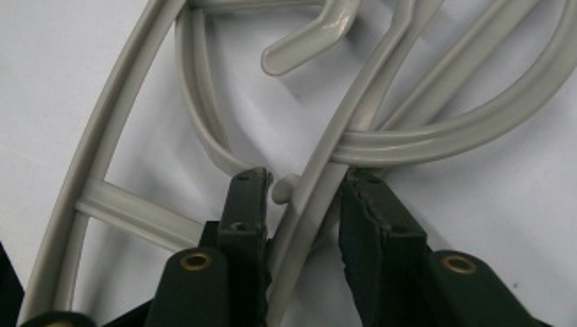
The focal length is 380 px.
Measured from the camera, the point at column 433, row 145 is 3.6 inches away.
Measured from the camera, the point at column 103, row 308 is 4.6 inches away.
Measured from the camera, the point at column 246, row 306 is 2.8 inches away.
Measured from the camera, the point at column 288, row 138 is 5.2 inches away.
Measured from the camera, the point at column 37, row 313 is 3.3 inches away.
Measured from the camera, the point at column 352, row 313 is 4.4 inches away.
